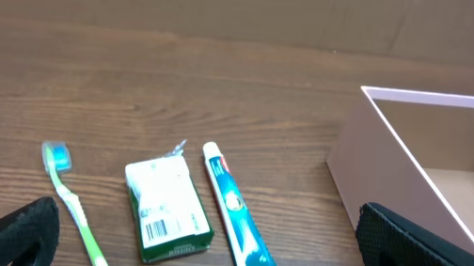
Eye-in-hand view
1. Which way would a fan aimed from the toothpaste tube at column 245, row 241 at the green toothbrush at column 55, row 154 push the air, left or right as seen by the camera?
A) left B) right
A
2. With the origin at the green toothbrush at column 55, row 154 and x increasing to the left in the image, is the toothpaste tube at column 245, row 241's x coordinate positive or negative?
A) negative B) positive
A
